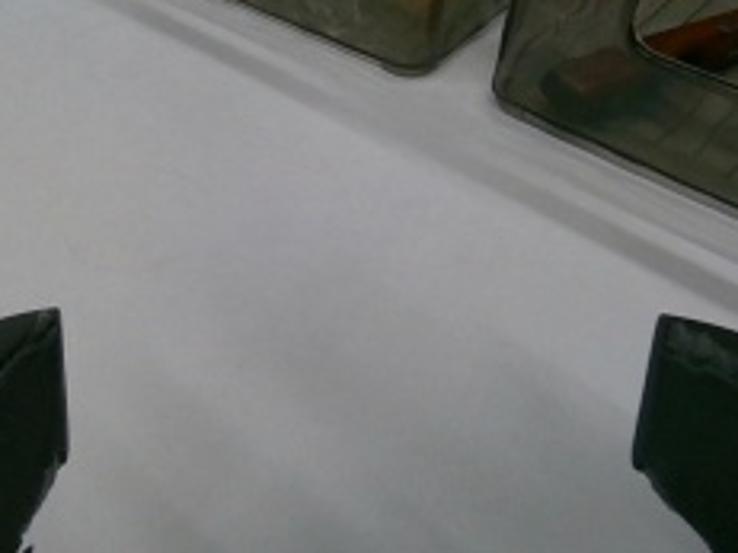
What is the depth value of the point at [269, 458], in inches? 5.4 in
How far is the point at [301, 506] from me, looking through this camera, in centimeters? 13.2 cm
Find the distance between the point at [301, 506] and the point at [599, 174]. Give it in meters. 0.123 m
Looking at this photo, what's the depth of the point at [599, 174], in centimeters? 19.9 cm
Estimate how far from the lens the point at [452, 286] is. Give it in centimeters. 17.0 cm
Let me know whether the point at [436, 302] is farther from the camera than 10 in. No
